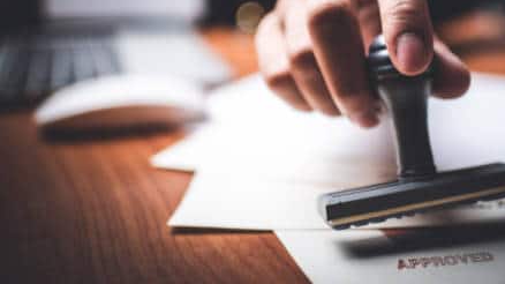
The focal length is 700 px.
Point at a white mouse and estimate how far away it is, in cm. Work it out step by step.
Location: (121, 104)
Opposite edges: (36, 111), (203, 97)
Span in pixels = sqrt((203 - 36)^2 + (111 - 97)^2) = 168 px
Physical span: about 10.8 cm
Depth = focal length * physical span / span in pixels = 700 * 10.8 / 168 = 45.0 cm
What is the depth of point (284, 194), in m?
0.352
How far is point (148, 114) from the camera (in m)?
0.452
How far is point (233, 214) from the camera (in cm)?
33.5
